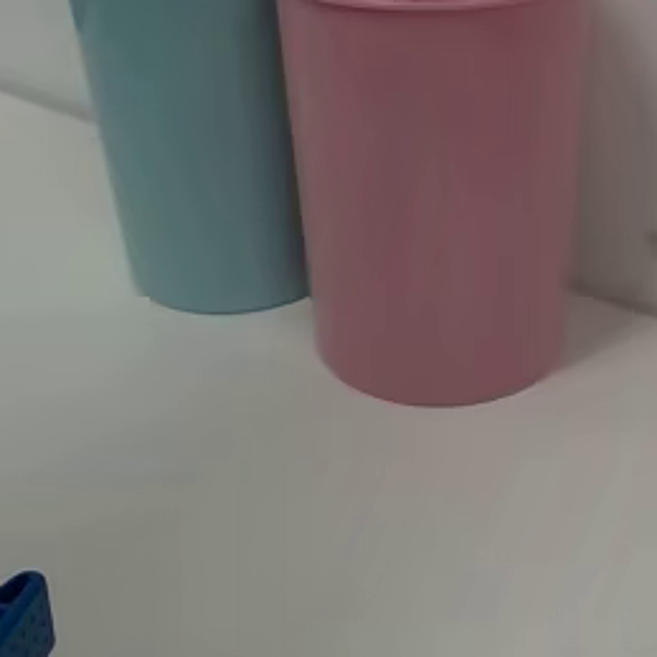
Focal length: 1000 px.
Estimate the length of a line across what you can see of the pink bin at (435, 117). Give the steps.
Actual size ≈ 14.3 cm
Opposite edges: (298, 166), (574, 166)
Size in the image = 574 - 298 = 276 px
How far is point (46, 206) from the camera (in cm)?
77.1
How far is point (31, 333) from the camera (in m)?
0.62
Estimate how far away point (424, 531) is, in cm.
47.0
